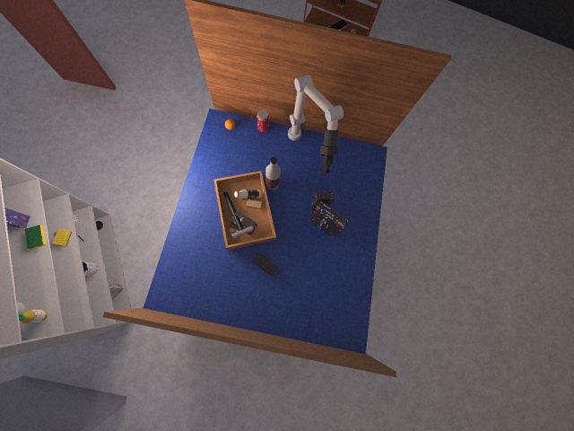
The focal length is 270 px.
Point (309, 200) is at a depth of 1.6m.
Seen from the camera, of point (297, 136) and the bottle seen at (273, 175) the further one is point (297, 136).
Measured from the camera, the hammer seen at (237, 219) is 1.4m away.
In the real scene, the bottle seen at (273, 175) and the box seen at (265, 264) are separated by 0.5m, point to point.
